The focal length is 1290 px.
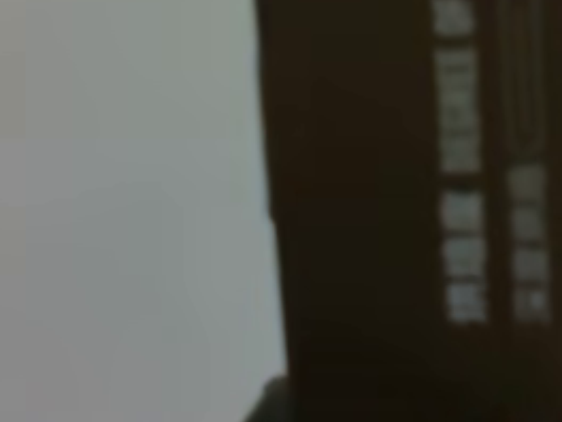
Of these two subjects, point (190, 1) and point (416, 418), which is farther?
point (190, 1)

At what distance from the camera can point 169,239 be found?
0.317 meters

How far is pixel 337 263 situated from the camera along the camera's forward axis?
0.087 meters

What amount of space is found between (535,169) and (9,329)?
243 mm

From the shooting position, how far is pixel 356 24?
0.271ft

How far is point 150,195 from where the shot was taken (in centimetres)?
31.4

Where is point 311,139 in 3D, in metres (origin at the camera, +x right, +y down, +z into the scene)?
(0.002, -0.005, 0.085)

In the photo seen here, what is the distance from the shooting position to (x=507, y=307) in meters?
0.086

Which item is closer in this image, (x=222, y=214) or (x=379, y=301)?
(x=379, y=301)

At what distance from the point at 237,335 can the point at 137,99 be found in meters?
0.064

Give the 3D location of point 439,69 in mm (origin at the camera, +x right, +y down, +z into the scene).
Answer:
(10, -9, 83)

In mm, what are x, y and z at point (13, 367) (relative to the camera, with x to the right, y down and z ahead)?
(-61, 36, 314)

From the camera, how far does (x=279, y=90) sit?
0.278 ft

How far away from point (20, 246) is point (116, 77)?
0.044 meters

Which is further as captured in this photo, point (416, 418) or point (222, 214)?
point (222, 214)

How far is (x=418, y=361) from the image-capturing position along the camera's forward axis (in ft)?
0.288

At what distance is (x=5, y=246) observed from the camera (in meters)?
0.307

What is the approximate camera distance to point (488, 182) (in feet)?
0.275
